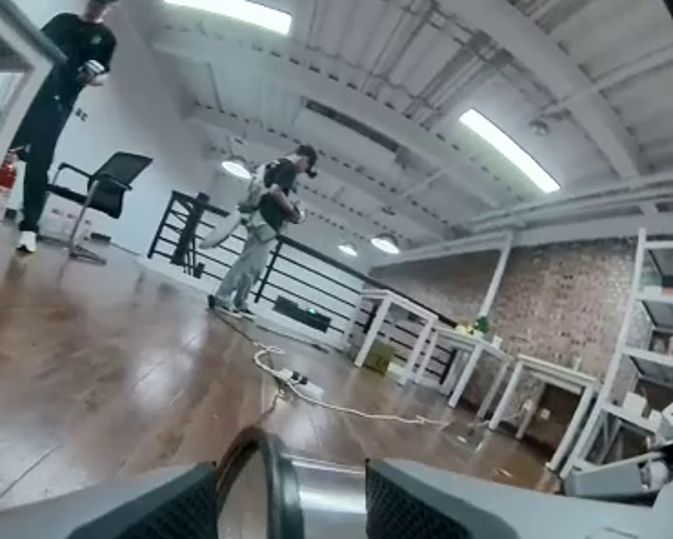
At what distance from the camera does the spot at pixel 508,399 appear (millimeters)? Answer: about 2263 mm
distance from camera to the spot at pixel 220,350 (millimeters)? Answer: about 1054 mm
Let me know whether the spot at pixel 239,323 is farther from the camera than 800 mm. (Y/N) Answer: Y
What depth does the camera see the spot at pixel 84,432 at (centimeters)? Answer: about 26.6 cm
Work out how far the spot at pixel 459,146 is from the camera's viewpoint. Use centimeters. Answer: about 352.0 cm
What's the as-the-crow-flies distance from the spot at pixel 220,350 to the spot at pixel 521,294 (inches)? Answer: about 148.0 in
